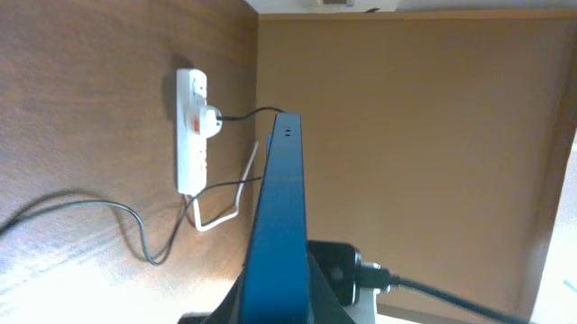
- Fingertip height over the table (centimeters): 25.6
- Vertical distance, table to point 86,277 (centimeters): 0.0
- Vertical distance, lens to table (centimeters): 27.2
